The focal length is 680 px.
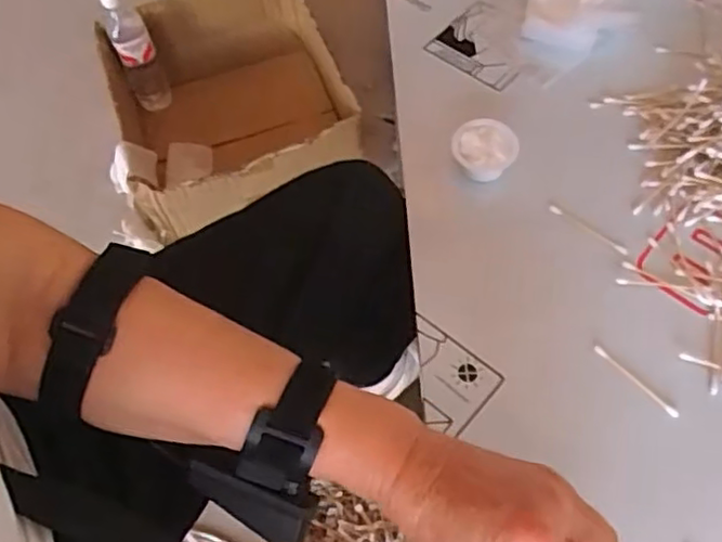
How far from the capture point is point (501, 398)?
483 mm

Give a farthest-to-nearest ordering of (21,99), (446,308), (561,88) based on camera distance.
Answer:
(21,99), (561,88), (446,308)

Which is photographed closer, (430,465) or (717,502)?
(430,465)

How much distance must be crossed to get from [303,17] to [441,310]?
0.859 metres

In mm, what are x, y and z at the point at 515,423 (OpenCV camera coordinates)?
(108, 106, 474)

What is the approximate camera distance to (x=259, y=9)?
122.9 centimetres

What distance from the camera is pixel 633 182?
55.5 centimetres

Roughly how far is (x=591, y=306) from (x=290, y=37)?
92.2 cm

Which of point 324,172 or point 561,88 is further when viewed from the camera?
point 561,88

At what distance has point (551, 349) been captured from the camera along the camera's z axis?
49.5 cm

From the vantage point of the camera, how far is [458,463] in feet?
1.101

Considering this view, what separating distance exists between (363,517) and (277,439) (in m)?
0.556

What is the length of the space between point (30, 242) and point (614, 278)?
398 millimetres

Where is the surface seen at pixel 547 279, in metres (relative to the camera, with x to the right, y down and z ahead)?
(0.143, 0.006, 0.520)

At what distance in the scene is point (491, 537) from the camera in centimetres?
30.8

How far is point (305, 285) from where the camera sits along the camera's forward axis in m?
0.525

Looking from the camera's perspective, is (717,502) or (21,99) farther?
(21,99)

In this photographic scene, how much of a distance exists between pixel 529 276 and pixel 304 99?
34.99 inches

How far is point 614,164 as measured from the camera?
22.31 inches

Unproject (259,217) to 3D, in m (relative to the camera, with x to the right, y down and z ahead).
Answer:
(-0.079, -0.042, 0.536)

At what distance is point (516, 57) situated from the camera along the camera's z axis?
25.00 inches

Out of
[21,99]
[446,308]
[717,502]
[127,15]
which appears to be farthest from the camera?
[21,99]

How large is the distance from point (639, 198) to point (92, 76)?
3.950 ft
